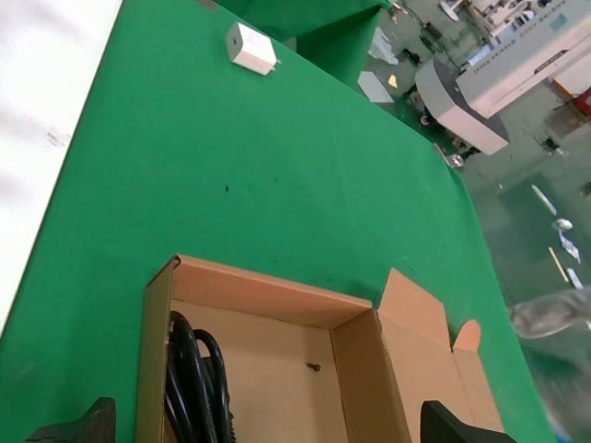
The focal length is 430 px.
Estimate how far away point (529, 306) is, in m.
2.48
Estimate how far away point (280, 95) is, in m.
0.54
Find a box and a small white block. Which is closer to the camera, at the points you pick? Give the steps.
Box: at (336, 426), depth ~ 32.8 cm
Small white block: at (248, 46), depth ~ 50.8 cm
Compare the depths: 32.8 < 50.8
Answer: box
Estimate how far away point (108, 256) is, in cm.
29.8
